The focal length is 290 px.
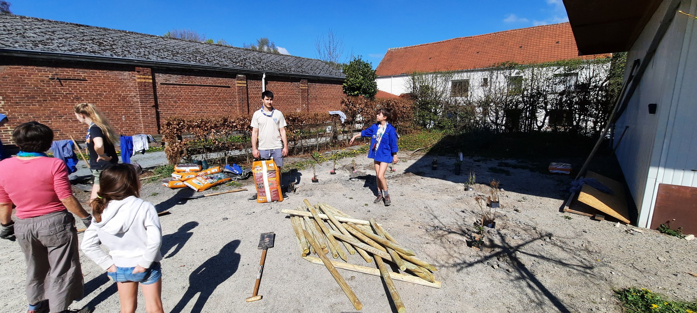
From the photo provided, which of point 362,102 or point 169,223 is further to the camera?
point 362,102

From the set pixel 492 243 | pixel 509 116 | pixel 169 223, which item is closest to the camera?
pixel 492 243

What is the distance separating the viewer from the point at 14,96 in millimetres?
9750

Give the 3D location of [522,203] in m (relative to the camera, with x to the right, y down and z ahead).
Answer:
(3.27, 0.88, 5.54)

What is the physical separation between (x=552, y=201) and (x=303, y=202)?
4.74 metres

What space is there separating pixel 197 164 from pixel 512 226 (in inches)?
263

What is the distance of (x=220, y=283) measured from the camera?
314 cm

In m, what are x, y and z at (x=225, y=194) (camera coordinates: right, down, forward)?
(-2.57, 0.79, 6.16)

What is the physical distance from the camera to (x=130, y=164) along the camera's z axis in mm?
2129

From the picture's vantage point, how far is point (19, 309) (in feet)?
8.85

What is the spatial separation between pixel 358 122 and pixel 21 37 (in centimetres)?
1204

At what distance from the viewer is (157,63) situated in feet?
39.2

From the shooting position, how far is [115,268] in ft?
6.57

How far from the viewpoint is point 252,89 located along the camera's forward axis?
51.5ft

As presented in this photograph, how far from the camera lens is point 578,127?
39.0ft

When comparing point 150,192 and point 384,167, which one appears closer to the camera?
point 384,167

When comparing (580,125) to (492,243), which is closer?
(492,243)

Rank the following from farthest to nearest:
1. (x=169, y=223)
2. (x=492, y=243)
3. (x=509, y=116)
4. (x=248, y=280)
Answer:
(x=509, y=116)
(x=169, y=223)
(x=492, y=243)
(x=248, y=280)

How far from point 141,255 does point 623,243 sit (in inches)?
213

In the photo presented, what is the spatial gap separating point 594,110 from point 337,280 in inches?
522

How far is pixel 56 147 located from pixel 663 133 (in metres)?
10.3

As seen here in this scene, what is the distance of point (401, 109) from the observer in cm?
1452

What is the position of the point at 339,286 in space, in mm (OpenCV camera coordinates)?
(-89, 1370, 3096)
